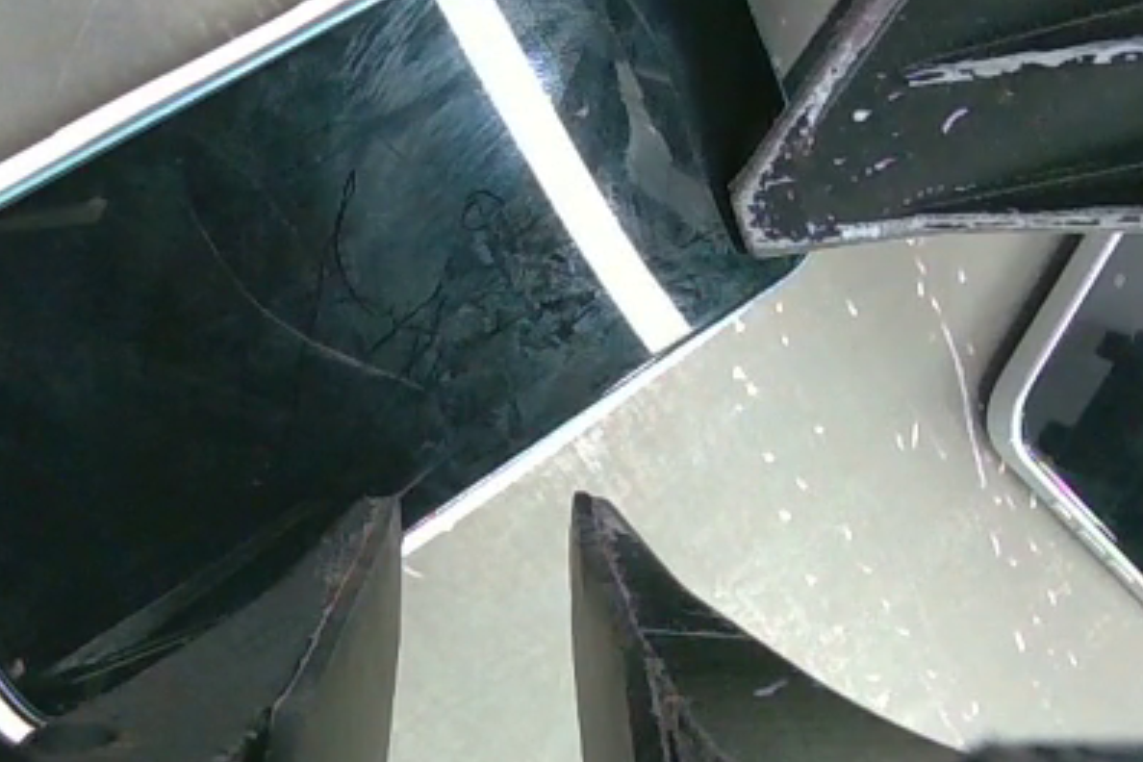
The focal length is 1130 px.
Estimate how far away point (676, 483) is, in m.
0.206
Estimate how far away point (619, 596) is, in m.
0.106
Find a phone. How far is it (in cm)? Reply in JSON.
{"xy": [353, 258], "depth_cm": 16.3}
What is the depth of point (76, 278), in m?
0.147
